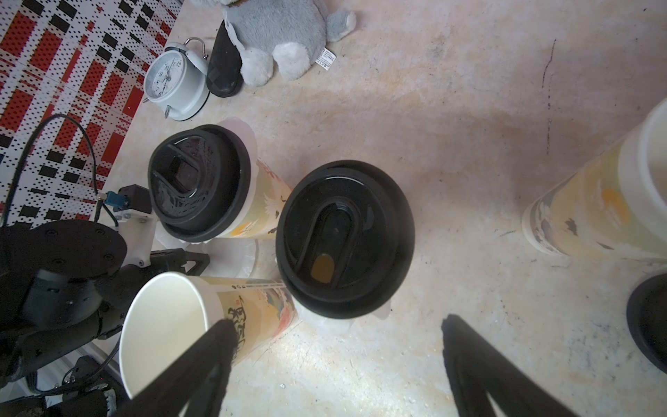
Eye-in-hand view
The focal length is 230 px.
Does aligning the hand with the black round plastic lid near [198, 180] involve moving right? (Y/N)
N
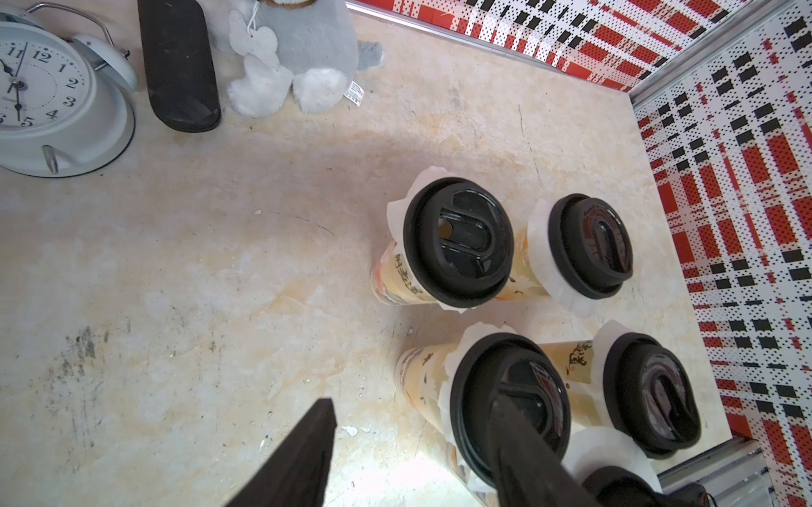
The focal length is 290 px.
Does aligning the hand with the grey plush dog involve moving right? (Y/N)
N
